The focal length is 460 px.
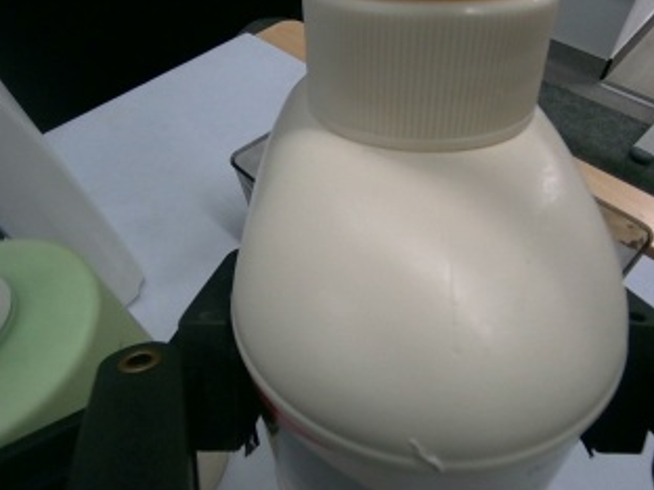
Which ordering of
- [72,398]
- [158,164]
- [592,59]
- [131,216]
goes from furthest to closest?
[592,59]
[158,164]
[131,216]
[72,398]

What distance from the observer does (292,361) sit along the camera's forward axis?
62 millimetres

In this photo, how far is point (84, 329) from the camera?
151 millimetres

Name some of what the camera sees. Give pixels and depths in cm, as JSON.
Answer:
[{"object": "cream pump bottle", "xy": [430, 300], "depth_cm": 5.8}]

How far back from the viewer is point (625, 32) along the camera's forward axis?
1.440 meters

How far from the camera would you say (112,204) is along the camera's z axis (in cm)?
43.9

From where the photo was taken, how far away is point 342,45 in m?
0.063

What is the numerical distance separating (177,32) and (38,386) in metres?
1.629

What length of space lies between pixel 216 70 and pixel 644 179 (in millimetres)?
1235

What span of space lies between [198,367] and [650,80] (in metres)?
1.895

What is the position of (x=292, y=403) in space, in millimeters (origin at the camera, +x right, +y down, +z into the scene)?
(-5, 22, 63)

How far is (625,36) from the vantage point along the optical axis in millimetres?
1467

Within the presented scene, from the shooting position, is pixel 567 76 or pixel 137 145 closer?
pixel 137 145

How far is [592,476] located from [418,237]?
29.2 centimetres

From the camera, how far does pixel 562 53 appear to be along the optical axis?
155.5 centimetres

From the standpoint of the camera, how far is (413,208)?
63 mm

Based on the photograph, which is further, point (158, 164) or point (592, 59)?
point (592, 59)

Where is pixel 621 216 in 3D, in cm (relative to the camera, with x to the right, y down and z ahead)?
(19.7, -1.9, 29.0)
